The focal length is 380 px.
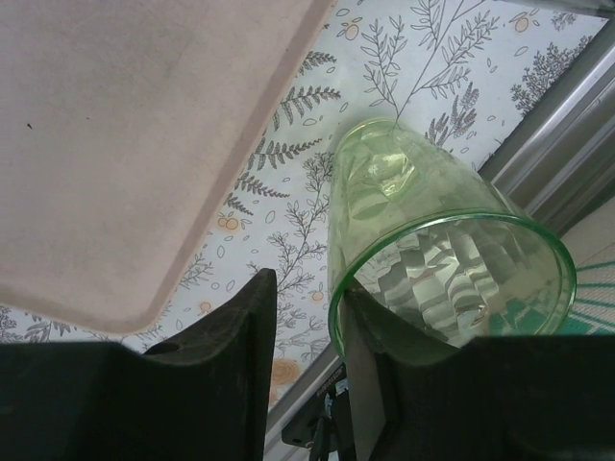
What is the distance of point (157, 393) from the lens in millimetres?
40

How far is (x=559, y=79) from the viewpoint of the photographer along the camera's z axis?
0.234 metres

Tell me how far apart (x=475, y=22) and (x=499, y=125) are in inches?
2.63

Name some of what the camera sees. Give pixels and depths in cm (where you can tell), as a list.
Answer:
- tray (125,144): 21.9 cm
- green glass (442,241)

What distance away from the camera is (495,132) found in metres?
0.246

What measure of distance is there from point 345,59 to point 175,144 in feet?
0.362

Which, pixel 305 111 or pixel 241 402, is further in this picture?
pixel 305 111

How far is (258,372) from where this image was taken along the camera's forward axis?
8.9 cm

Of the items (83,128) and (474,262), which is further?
(83,128)

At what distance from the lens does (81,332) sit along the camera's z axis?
296 mm

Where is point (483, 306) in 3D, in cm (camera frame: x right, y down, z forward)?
(7.0, 3.0, 14.7)

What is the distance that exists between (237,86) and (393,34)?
0.091 meters

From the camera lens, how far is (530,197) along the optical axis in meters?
0.277

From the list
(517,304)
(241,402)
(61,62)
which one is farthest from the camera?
(61,62)

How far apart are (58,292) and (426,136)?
27.8cm

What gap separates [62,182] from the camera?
0.227 metres

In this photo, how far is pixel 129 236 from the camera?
0.251m

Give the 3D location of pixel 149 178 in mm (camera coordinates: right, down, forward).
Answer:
(-95, -33, 232)
